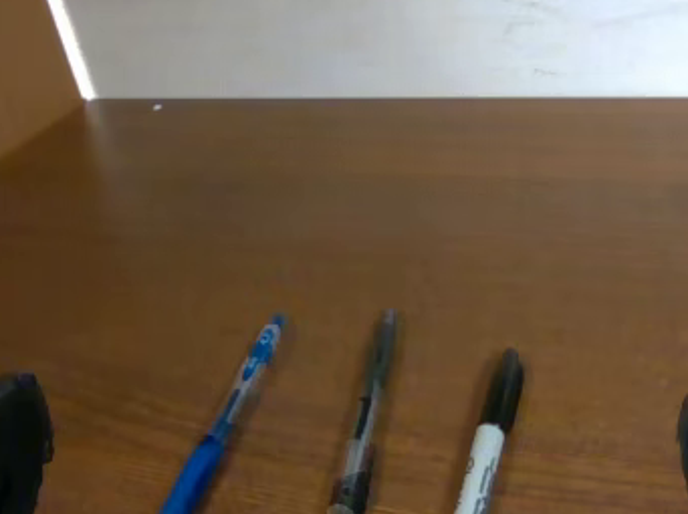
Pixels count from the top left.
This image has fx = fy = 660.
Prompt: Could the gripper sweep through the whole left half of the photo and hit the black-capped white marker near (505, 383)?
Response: No

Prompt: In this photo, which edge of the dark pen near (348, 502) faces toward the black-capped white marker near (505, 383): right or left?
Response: Right

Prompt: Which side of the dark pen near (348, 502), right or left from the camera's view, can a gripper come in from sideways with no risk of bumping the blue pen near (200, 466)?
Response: Right

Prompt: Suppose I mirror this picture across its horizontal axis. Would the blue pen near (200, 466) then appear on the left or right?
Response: Left

